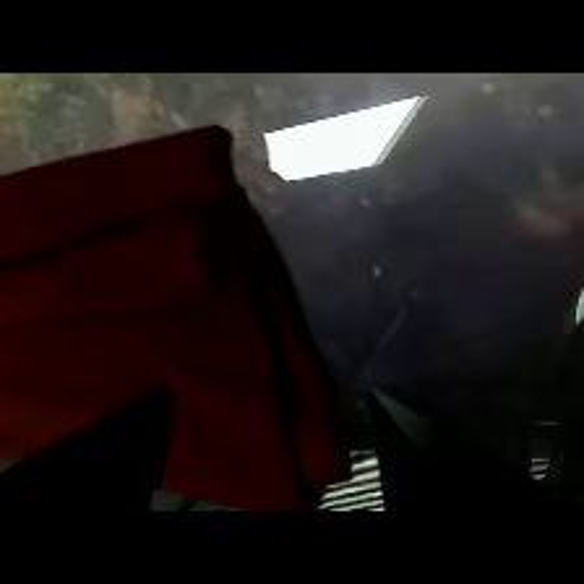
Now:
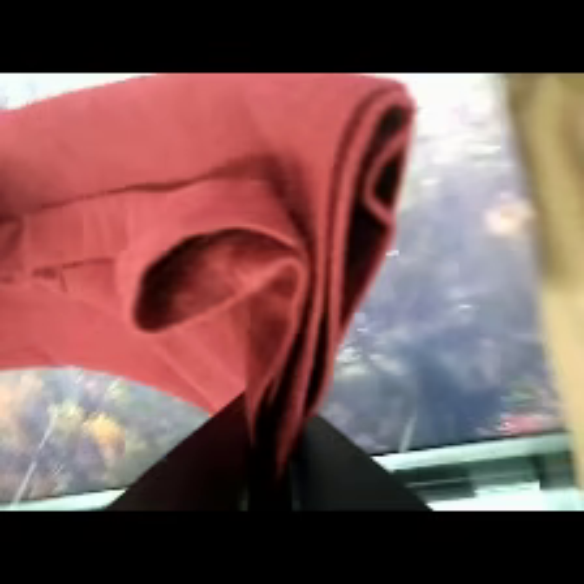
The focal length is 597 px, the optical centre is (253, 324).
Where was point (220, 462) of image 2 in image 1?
on the gripper
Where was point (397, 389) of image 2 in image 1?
out of view
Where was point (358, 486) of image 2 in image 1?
on the gripper
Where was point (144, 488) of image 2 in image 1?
on the gripper
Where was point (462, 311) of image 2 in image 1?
out of view
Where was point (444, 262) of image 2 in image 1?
out of view
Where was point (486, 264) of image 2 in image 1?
out of view
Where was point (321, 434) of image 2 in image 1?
on the gripper
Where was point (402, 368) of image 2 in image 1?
out of view
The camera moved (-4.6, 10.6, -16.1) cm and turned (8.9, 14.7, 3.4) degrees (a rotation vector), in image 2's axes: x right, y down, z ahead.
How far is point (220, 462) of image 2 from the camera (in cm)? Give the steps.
Same point in image 1: it moves with the camera, so can't triangulate
Depth by eye ≈ 13.8 cm
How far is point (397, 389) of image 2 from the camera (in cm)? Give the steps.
Same point in image 1: out of view, so can't triangulate
Depth by eye ≈ 44.2 cm
